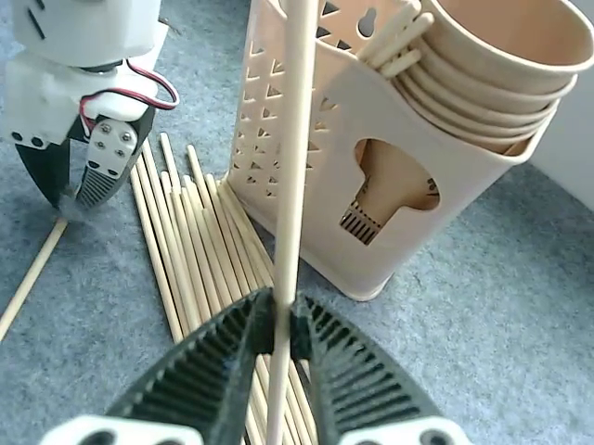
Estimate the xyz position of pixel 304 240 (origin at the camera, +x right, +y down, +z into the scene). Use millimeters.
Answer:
(-2, 12, 292)

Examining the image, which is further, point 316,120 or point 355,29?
point 355,29

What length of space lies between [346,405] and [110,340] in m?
0.20

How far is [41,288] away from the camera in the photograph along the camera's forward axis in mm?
246

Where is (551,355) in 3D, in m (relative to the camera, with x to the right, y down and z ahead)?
(0.185, 0.101, 0.319)

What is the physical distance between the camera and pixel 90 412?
0.724 ft

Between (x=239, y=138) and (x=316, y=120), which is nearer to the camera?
(x=316, y=120)

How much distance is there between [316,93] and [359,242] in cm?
9.6

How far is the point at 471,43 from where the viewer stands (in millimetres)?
146

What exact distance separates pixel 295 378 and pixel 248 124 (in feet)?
0.51

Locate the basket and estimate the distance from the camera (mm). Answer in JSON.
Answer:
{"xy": [316, 139], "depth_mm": 224}

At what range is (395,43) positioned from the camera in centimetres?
16.3

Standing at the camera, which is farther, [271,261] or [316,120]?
[271,261]

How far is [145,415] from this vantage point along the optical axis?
0.08m

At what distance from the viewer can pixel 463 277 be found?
0.34m

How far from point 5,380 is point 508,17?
1.013 ft

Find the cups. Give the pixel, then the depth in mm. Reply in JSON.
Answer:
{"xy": [501, 65], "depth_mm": 146}

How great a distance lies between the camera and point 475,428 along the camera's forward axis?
10.71 inches

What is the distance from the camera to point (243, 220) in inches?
11.72
